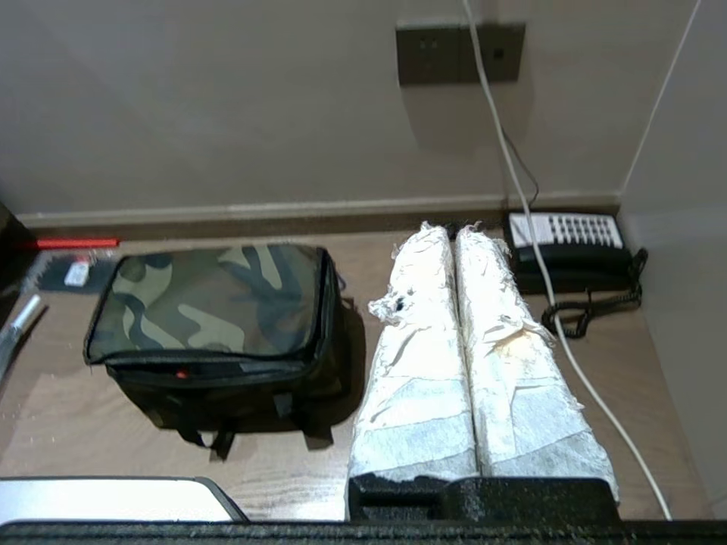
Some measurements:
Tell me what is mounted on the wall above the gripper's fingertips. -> A dark double socket panel is mounted on the wall above the fingertips.
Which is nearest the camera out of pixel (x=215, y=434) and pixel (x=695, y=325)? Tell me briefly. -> Pixel (x=695, y=325) is closer to the camera.
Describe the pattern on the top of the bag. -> The top of the bag has a camouflage pattern in green, brown, tan and dark tones.
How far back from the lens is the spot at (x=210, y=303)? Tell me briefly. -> Roughly 0.70 m from the viewpoint.
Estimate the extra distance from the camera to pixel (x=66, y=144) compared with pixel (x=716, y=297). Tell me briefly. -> By about 0.28 m.
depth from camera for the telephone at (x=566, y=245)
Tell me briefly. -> Close to 0.81 m.
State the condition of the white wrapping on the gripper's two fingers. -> The white wrapping is torn and frayed, especially near the tips.
